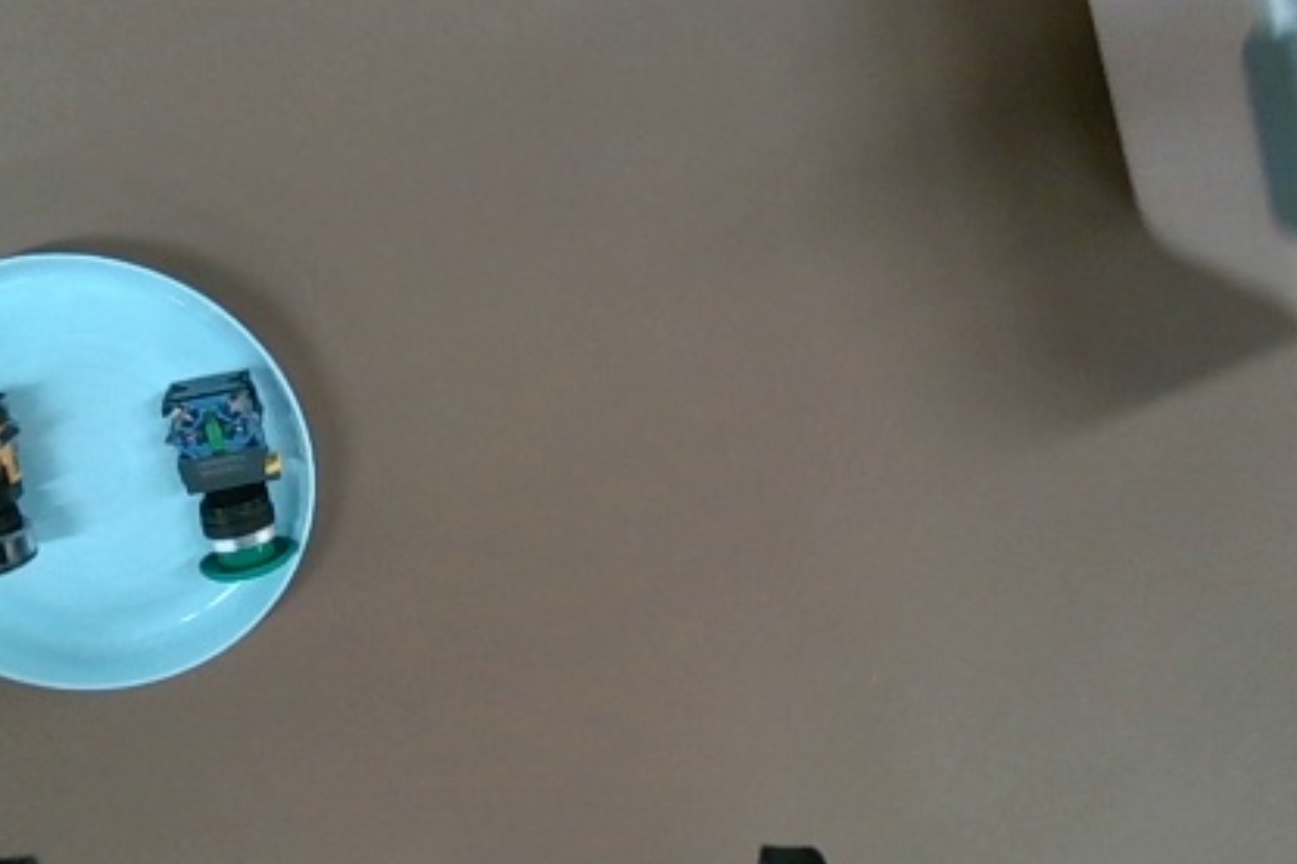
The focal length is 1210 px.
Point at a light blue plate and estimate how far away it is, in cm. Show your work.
Pixel: (82, 335)
Edges: (71, 257), (71, 687)
Apparent span = 687 - 257 = 430 px
Physical span ≈ 17.9 cm
Distance from the camera = focal length · physical span / apparent span = 1210 · 17.9 / 430 = 50.4 cm
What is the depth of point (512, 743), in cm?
55.5
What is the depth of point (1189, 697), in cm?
59.3
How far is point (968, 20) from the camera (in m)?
0.475
